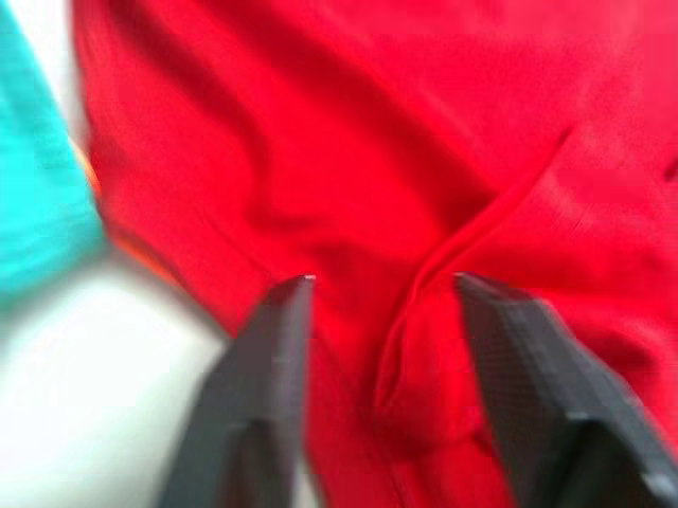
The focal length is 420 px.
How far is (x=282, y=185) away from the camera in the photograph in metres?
0.117

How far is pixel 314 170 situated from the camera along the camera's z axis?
119mm

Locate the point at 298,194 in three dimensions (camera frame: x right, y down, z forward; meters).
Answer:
(-0.011, -0.016, 0.117)

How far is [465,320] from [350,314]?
3.3 centimetres

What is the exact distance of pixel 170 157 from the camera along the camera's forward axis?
114mm

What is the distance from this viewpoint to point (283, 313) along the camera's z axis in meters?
0.075

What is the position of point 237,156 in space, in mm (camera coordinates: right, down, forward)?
(-29, -28, 119)

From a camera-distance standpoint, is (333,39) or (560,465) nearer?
(560,465)

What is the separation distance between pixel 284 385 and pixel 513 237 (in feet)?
0.257

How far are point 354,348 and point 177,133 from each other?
0.254 ft

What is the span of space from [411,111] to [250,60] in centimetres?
5.0

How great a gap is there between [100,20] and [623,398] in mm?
158

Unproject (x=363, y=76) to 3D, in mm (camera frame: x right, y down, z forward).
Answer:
(7, -52, 123)

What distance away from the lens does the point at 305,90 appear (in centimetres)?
12.4

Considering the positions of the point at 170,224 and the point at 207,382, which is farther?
the point at 170,224

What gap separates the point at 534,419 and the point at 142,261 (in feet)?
0.322

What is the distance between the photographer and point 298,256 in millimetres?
116

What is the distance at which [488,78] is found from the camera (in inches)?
5.08

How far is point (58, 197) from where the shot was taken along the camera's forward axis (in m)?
0.100

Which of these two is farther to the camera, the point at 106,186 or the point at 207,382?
the point at 106,186

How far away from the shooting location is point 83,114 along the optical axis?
0.115 m
